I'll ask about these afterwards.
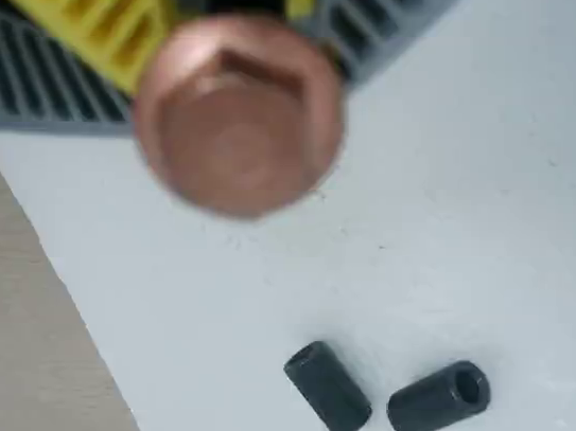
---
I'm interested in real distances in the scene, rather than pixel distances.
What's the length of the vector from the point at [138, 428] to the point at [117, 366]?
About 33 mm, straight-line.
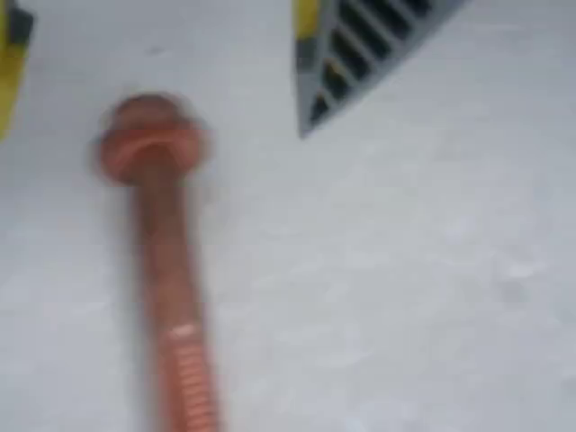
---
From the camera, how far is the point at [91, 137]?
142 mm from the camera.
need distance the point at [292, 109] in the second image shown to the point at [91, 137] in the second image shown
Around 70 mm, point to point.
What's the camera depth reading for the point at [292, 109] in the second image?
The camera is 141 mm from the point at [292, 109] in the second image.
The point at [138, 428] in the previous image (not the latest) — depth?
The point at [138, 428] in the previous image (not the latest) sits about 234 mm away.
